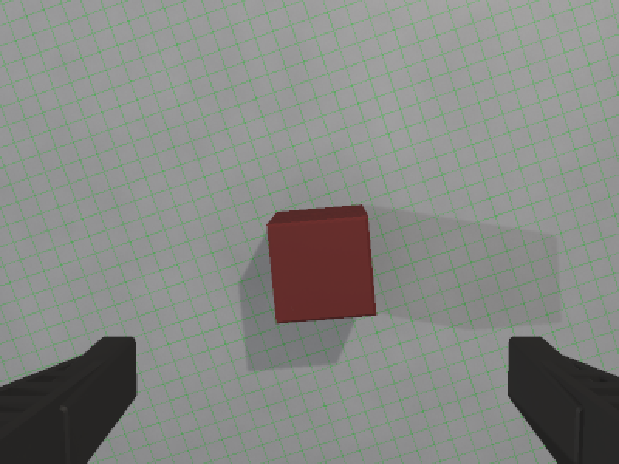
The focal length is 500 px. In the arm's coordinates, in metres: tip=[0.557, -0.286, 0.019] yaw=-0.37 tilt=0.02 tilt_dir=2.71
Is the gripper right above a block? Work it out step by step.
Block: pixel (321, 263)
Where the gripper would land: (326, 274)
Gap right in the picture: about -0.002 m
Gap up in the picture: about 0.003 m
Picture right, in the arm's axes = (cos(yaw), sin(yaw)) = (cos(-0.37), sin(-0.37)) = (0.932, -0.362)
Picture up, in the arm's axes = (-sin(yaw), cos(yaw)) = (0.362, 0.932)
Move = gap right * picture right + gap up * picture up = -0.002 * (0.932, -0.362) + 0.003 * (0.362, 0.932) = (-0.001, 0.004) m
Goal = tip + move = (0.557, -0.286) + (-0.001, 0.004) = (0.556, -0.282) m
Length of the move = sqrt((-0.001)^2 + 0.004^2) = 0.004 m
Lined up (within 0.02 m)? 0.004 < 0.02, so yes
